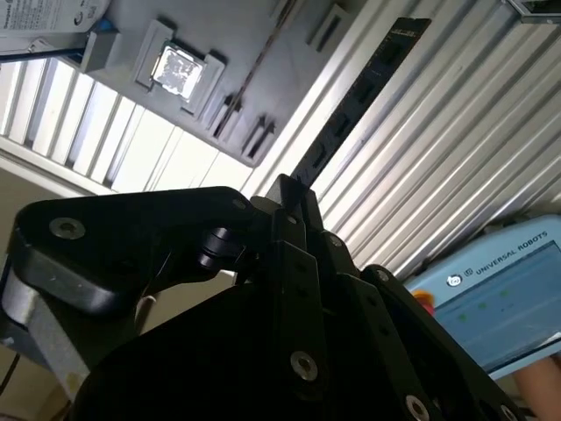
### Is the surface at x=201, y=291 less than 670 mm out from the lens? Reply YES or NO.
YES

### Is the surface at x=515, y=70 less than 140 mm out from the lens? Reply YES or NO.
NO

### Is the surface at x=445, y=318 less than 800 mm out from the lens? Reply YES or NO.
YES

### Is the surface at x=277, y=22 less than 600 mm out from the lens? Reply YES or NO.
YES

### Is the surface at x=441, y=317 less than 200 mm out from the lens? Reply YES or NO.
NO

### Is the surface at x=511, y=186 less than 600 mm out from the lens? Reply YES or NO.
YES

